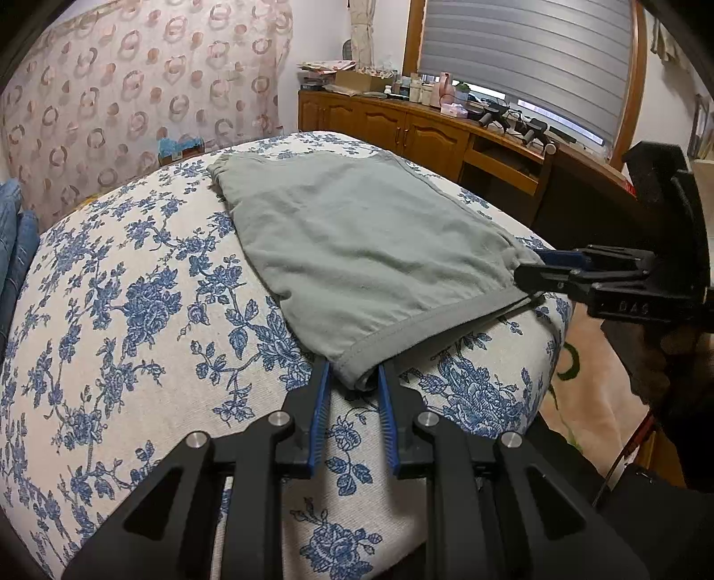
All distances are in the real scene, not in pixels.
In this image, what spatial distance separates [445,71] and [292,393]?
2.006 m

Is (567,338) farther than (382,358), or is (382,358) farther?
(567,338)

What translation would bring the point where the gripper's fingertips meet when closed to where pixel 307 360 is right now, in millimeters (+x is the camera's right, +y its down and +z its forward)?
(-24, -3, 2)

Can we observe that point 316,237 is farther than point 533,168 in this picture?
No

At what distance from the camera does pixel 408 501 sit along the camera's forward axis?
0.089 metres

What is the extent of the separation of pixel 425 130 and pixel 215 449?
1.464 metres

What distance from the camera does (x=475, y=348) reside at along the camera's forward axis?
0.481 feet

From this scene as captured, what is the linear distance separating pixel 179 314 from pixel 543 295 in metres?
0.264

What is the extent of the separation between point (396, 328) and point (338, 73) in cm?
201.5

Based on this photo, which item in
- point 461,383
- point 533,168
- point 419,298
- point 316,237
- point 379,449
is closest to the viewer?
point 379,449

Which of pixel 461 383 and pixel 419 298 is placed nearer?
pixel 461 383

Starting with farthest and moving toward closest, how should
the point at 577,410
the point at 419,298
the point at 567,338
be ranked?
the point at 567,338, the point at 577,410, the point at 419,298

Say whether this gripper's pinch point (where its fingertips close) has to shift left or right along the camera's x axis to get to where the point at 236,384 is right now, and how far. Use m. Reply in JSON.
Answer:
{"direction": "left", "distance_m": 0.056}

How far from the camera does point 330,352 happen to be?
4.88 inches

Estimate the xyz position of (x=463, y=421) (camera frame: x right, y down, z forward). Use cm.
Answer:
(5.3, 6.1, 11.6)

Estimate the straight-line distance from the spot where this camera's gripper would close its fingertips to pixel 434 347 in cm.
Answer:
4.3

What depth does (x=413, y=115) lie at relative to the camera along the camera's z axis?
117.5cm

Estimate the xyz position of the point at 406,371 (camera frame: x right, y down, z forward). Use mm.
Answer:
(26, 38, 134)

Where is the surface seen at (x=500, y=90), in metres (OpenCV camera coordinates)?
(0.851, -1.202, 1.095)

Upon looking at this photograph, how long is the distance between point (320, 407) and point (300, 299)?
0.072 metres

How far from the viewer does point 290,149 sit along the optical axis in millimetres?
352

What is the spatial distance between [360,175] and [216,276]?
17.5 centimetres

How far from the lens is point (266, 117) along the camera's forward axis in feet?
5.559

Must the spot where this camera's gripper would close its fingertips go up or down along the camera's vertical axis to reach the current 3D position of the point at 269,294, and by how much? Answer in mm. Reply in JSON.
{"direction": "up", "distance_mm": 36}

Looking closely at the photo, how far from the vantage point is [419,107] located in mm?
1207

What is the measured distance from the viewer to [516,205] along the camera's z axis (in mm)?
1193

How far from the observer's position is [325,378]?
0.105 m
